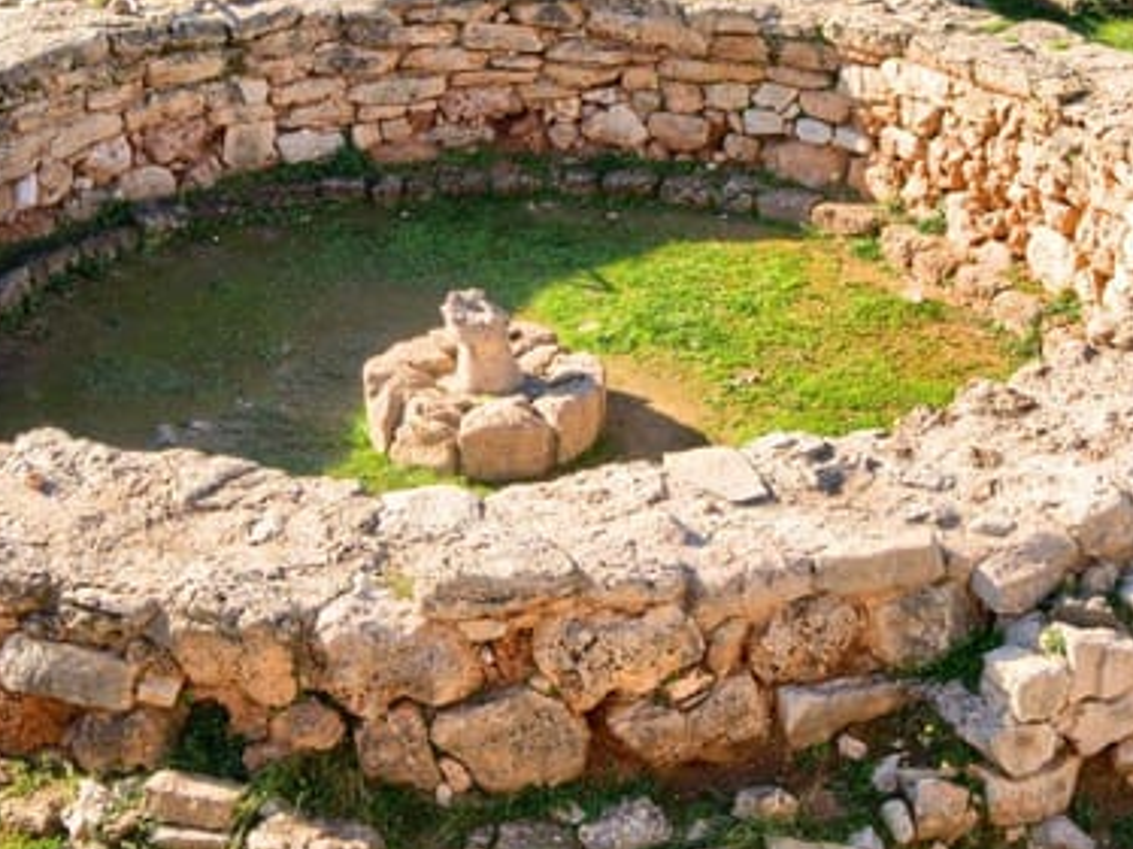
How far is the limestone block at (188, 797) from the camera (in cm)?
811.7
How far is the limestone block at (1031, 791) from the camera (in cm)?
810.9
